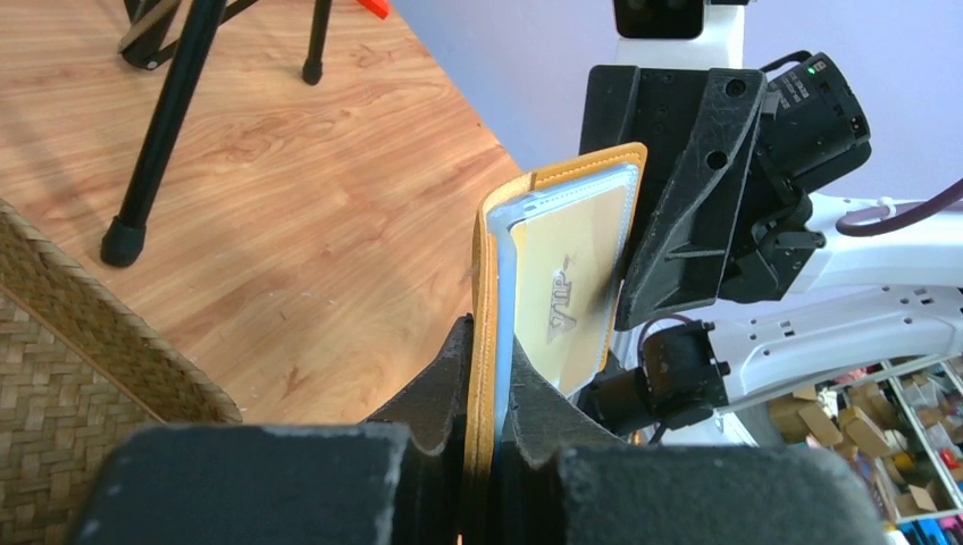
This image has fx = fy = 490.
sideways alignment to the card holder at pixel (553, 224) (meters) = right: 0.019
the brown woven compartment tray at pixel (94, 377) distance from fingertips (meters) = 0.216
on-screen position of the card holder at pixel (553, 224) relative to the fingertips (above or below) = above
